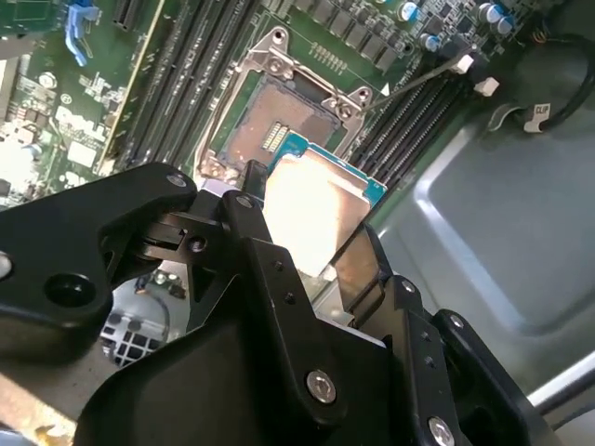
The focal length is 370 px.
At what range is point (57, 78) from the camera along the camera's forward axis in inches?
7.59

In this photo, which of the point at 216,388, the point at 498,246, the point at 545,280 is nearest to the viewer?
the point at 216,388

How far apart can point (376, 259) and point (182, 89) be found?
0.139 m

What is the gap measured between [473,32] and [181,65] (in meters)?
0.156

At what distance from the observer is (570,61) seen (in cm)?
17.3

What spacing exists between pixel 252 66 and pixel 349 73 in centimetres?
5.3

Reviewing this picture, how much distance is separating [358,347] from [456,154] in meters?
0.176

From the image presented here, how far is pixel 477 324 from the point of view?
15.5cm

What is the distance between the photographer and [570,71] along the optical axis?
17.1 cm

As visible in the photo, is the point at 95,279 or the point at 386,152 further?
the point at 386,152

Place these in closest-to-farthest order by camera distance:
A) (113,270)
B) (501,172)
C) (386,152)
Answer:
1. (113,270)
2. (501,172)
3. (386,152)

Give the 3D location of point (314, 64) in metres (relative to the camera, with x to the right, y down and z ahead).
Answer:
(0.010, -0.085, 0.198)

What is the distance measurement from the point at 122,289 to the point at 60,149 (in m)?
0.123

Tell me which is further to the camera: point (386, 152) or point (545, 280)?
point (386, 152)

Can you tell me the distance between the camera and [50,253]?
6.2 centimetres

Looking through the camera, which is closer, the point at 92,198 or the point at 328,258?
the point at 92,198

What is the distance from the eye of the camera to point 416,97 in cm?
21.0

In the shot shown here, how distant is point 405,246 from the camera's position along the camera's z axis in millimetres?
224

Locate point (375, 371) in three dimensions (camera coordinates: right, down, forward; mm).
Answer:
(18, 34, 83)

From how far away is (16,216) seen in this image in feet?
0.212

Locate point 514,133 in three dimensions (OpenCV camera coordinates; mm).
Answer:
(114, -47, 191)

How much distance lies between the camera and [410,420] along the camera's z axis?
2.70 inches
